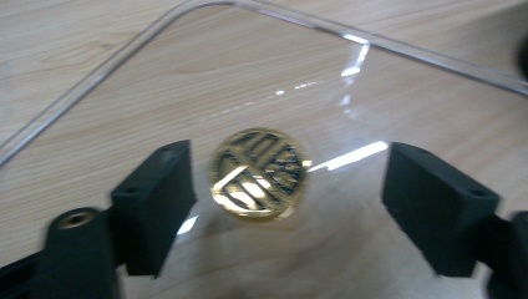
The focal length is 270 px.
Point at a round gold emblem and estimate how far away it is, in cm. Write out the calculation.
Pixel: (259, 172)
Opposite edges: (212, 163), (304, 185)
Span in the image = √((304 − 212)² + (185 − 163)²) = 95 px
Real span ≈ 3.1 cm
Depth = focal length × real span / span in the image = 270 × 3.1 / 95 = 8.8 cm
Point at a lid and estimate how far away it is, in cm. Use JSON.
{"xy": [374, 80], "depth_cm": 15.3}
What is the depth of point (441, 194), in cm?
7.0
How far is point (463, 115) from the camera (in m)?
0.138
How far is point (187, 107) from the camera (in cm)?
14.7
